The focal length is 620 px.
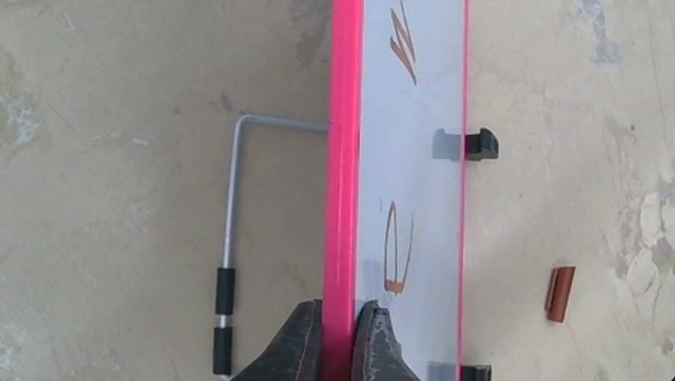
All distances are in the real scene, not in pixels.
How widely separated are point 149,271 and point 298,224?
8.9 centimetres

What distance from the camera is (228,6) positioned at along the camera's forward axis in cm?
37.1

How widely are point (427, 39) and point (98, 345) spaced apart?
0.23m

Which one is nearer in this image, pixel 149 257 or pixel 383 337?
pixel 383 337

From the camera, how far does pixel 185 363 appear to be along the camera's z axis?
0.34 meters

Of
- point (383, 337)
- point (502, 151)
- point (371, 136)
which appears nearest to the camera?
point (383, 337)

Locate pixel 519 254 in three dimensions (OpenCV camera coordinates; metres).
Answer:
(0.130, 0.045, 0.431)

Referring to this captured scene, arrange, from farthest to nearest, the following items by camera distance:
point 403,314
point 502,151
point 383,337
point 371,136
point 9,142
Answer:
point 502,151 > point 9,142 > point 403,314 > point 371,136 > point 383,337

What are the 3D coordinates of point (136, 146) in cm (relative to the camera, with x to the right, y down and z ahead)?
(-11.0, -2.4, 34.6)

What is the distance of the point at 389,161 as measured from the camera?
0.556 feet

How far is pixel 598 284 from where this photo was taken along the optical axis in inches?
17.90

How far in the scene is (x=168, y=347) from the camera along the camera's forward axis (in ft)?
1.12

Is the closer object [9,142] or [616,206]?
[9,142]

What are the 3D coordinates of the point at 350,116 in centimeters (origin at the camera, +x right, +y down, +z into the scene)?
(0.3, -1.6, 13.2)

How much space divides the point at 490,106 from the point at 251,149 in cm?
17.4

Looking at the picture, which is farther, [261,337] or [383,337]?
[261,337]

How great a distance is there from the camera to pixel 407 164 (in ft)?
0.66

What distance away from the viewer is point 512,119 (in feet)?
1.44

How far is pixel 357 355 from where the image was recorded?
10.8cm

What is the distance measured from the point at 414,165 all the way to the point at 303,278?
0.579 ft

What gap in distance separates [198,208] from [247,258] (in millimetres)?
40

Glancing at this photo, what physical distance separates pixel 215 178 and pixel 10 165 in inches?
4.07

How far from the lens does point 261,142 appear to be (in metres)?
0.37
